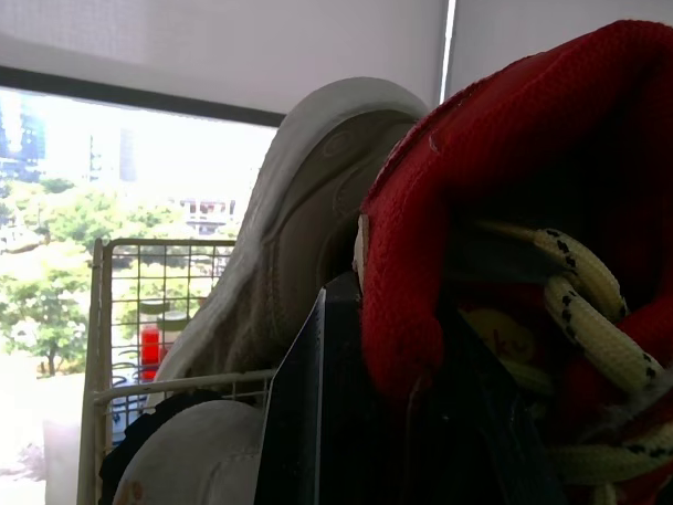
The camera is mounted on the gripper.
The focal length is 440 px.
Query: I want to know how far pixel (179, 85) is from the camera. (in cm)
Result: 84.3 centimetres
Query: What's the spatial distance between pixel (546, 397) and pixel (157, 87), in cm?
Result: 91.1 centimetres
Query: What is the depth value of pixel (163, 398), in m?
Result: 0.151 metres
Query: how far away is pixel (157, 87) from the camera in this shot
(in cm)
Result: 82.8 centimetres
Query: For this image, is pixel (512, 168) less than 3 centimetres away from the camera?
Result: No
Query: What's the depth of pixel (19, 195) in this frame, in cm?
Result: 80.3 centimetres
